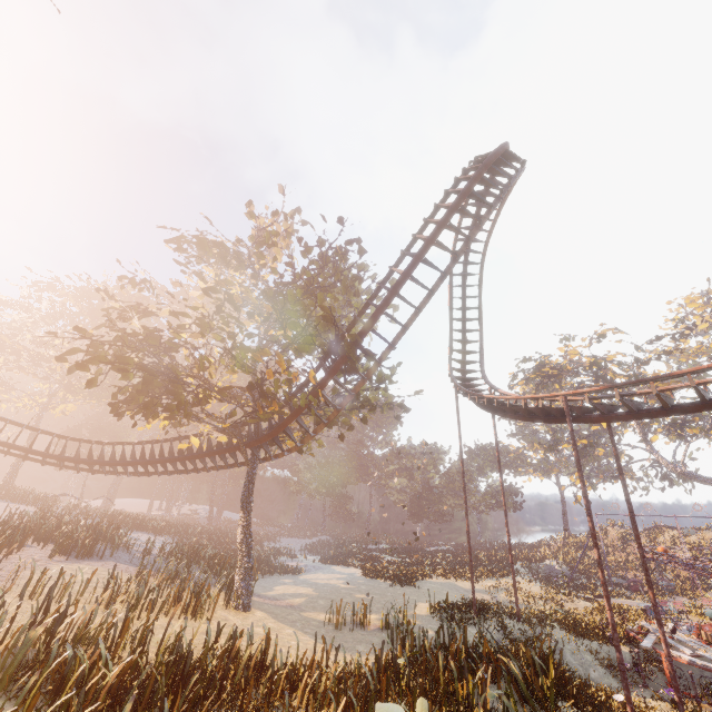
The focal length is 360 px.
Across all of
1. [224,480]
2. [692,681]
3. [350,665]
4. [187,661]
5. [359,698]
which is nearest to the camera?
[187,661]

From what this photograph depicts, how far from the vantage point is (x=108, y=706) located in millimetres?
6172

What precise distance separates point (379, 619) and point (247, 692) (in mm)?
10988

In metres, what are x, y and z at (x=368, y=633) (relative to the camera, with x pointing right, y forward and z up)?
(0.54, 14.96, -11.66)

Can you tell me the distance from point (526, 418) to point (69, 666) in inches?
644

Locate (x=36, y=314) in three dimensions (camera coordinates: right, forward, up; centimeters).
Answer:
(-3417, 3803, 446)

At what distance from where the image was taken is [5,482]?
116 ft

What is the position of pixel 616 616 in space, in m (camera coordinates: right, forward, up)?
(15.01, 20.48, -15.01)

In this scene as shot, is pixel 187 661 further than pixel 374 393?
No

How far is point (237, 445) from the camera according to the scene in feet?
59.5

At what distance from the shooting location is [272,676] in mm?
8078

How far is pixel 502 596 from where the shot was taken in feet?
79.6

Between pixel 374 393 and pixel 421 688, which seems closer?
pixel 421 688

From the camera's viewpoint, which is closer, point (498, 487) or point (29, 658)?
point (29, 658)

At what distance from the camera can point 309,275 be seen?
1522 cm

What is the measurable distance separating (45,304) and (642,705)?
178 ft

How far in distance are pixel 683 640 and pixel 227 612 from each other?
19.1 meters

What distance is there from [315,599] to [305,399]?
12.7m

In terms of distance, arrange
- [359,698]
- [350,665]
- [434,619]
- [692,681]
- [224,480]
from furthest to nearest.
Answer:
1. [224,480]
2. [434,619]
3. [692,681]
4. [350,665]
5. [359,698]

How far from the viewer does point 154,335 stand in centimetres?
1667

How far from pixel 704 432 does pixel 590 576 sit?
60.8ft

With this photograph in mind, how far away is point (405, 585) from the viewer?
24.6m

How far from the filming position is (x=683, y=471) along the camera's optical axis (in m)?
40.7
